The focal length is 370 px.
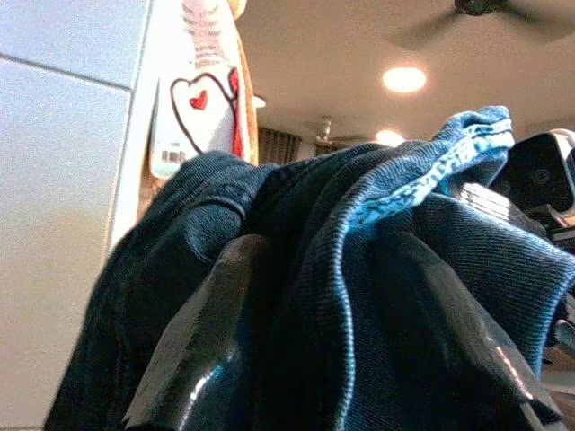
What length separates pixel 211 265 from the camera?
0.099 m

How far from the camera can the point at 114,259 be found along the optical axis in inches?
4.70

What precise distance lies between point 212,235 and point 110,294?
0.039 meters

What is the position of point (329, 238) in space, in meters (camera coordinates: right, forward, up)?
(0.008, 0.072, -0.004)

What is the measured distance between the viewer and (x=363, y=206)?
0.080 m

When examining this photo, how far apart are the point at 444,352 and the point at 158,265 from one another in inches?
3.03

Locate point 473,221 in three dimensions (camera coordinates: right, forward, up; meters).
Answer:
(0.049, 0.097, -0.001)

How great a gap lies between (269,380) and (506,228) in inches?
2.79

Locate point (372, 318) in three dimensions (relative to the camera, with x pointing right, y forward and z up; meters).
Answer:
(0.019, 0.086, -0.024)

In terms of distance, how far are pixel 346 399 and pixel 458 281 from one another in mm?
32

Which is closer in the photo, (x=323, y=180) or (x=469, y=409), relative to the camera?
(x=469, y=409)

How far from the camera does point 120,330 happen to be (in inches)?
4.14

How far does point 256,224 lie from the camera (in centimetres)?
11.0

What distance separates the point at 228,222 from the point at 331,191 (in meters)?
0.034

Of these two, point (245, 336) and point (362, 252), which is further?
point (362, 252)

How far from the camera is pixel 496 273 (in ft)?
0.284

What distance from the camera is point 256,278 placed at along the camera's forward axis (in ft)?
0.253

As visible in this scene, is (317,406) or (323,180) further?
(323,180)

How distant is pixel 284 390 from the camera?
0.240 feet

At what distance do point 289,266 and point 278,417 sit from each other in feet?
0.107

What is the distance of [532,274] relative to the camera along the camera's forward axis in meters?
0.084
